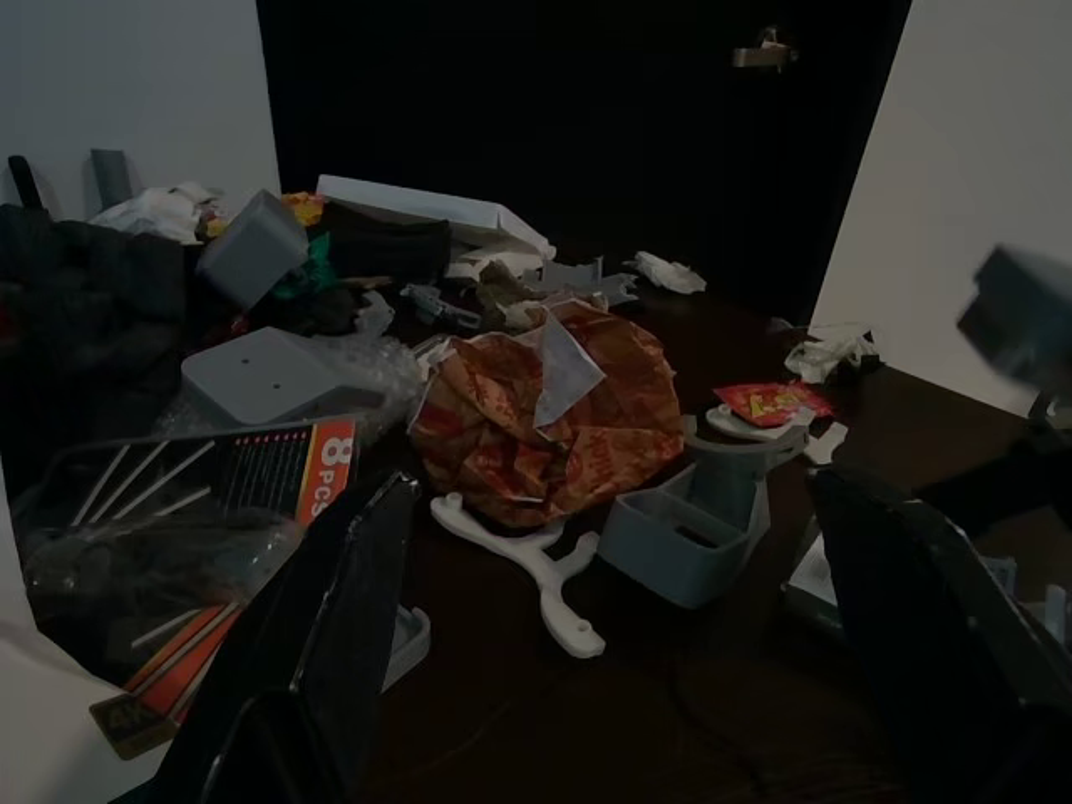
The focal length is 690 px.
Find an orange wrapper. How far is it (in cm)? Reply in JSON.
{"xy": [526, 476], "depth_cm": 32.1}
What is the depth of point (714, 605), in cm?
28.9
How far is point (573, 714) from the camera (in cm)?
23.9
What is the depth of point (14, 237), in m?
0.32
